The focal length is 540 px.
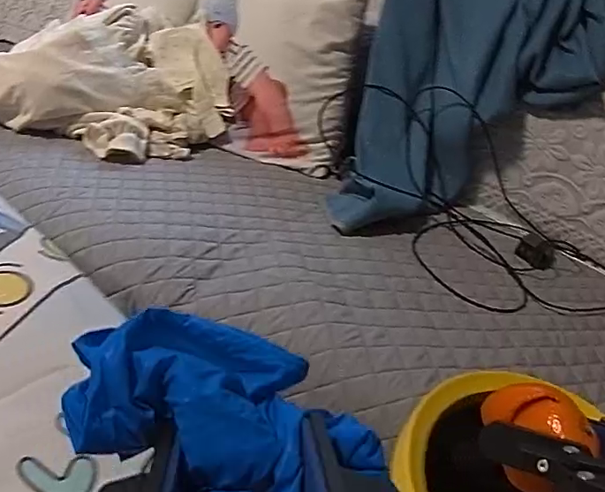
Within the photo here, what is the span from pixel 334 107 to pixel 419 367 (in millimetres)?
567

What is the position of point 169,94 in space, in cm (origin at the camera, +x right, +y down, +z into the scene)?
(-24.6, -29.3, 98.5)

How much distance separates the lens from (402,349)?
0.601 meters

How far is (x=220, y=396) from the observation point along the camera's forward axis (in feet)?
0.393

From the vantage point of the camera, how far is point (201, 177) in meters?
0.900

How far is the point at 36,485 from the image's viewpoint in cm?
25.0

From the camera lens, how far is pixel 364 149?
37.70 inches

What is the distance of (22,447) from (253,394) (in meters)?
0.223

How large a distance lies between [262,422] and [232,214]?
0.698 meters

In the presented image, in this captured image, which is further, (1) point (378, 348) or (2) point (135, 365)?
(1) point (378, 348)

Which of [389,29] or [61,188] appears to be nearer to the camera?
[61,188]

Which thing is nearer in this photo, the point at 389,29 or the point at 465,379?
the point at 465,379

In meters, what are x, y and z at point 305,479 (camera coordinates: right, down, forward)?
(0.001, 0.047, 0.104)

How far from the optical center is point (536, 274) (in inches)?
33.10

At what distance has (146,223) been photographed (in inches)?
29.07

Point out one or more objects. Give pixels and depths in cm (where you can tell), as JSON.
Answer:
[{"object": "bin", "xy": [406, 435], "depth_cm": 35.5}, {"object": "grey quilted bed", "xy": [283, 232], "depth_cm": 78.4}, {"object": "adapter", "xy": [534, 249], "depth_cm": 86.7}, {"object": "peel", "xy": [534, 410]}, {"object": "crumpled blue glove", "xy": [213, 410], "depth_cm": 11.6}]

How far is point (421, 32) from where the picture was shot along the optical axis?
946mm

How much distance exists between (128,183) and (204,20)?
0.444 meters
